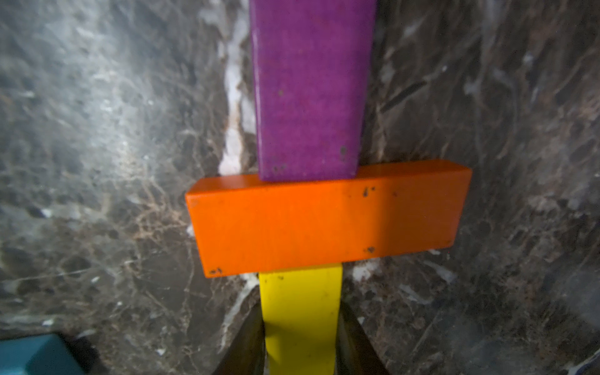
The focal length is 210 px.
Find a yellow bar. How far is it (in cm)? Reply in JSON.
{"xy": [300, 317], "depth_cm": 8.1}
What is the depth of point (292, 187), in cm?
6.1
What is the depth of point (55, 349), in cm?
8.6
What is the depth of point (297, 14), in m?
0.047
